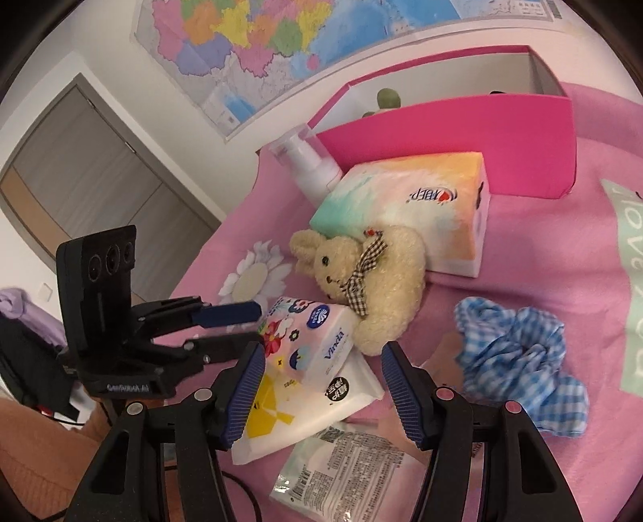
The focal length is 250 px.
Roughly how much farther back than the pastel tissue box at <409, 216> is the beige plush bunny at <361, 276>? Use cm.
2.2cm
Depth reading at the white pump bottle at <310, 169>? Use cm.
20.5cm
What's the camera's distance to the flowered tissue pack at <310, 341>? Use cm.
13.8cm
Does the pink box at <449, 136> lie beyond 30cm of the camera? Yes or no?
no
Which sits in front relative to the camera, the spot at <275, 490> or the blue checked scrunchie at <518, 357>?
the blue checked scrunchie at <518, 357>
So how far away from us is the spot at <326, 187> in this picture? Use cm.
21.2cm
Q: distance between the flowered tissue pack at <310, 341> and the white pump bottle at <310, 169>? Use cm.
15.1cm
